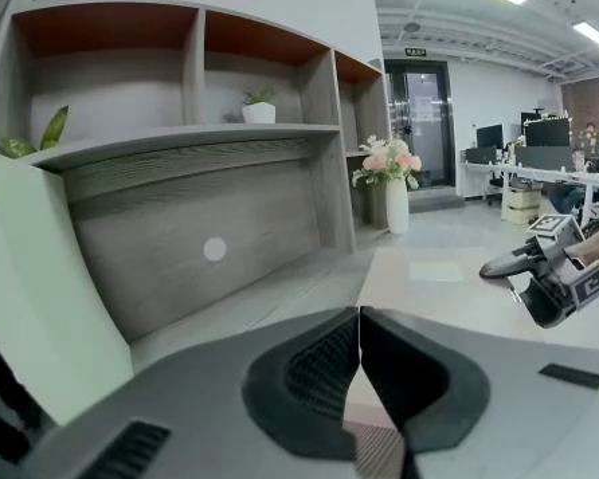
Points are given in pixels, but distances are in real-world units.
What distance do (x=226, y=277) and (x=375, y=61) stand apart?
79.1 cm

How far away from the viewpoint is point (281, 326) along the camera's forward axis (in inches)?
3.70

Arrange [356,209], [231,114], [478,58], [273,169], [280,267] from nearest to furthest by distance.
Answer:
[231,114]
[273,169]
[280,267]
[356,209]
[478,58]

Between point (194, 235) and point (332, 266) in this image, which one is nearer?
point (194, 235)

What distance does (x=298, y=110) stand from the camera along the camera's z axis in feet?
1.650

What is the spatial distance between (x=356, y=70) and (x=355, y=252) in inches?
22.28

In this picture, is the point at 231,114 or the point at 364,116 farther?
the point at 364,116

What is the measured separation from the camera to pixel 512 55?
1.327m

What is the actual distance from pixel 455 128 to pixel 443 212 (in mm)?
1649

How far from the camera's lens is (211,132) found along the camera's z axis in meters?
0.286

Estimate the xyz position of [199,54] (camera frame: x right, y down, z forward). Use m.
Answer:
(-0.172, -0.267, 0.232)

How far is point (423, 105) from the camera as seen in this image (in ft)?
8.323

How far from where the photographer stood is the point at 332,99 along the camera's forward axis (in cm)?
41.5

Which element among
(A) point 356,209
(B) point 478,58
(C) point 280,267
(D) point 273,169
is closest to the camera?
(D) point 273,169

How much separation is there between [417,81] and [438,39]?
80.3 centimetres

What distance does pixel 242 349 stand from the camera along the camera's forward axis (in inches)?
2.99

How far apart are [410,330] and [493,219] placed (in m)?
2.959

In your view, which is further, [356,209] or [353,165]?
[356,209]

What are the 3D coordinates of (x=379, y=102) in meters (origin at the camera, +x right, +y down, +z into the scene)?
(0.247, -0.459, 0.544)

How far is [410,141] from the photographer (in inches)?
112.23

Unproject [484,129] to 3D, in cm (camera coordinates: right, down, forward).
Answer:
(277.2, -167.4, 198.1)

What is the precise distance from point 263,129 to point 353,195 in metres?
0.451

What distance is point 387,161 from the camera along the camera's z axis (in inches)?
18.65
